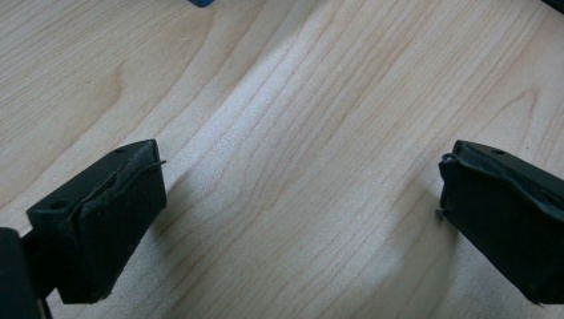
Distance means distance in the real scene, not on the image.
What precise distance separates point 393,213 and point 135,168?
0.256 ft

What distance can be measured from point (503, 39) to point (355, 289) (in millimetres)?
121

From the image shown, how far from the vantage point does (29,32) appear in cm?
12.2

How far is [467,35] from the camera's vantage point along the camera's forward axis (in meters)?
0.122

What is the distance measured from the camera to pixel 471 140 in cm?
10.4

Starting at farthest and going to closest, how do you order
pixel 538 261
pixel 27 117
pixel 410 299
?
pixel 27 117 → pixel 410 299 → pixel 538 261

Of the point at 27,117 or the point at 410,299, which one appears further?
the point at 27,117

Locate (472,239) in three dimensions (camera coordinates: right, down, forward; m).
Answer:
(0.051, 0.022, 0.076)

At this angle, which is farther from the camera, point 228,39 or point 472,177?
point 228,39

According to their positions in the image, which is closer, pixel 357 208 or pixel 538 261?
pixel 538 261

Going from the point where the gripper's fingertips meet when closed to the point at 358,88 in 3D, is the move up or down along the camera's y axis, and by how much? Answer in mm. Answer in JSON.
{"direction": "up", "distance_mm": 34}

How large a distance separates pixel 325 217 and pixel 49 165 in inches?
3.80

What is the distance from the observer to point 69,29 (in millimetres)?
122

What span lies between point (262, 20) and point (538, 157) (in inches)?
4.65

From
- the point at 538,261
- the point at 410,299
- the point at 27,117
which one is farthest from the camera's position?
the point at 27,117

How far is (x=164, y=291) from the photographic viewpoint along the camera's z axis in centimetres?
8.5

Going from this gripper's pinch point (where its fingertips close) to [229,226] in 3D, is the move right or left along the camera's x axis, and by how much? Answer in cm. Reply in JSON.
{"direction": "left", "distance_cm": 2.7}

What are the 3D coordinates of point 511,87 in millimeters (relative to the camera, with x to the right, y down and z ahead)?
(91, -28, 113)

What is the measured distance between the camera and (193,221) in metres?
0.093

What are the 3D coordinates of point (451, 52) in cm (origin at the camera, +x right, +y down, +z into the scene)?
(7.1, -4.4, 11.9)

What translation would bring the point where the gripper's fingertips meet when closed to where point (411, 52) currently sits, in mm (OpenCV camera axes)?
(44, -51, 6)

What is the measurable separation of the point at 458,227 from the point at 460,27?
0.297 feet

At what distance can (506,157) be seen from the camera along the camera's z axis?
72mm

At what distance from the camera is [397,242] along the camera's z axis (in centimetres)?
9.0

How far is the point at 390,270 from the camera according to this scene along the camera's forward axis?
0.087 metres

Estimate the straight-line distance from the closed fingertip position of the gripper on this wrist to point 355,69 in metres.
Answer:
0.047

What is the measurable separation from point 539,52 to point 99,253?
17.0 centimetres
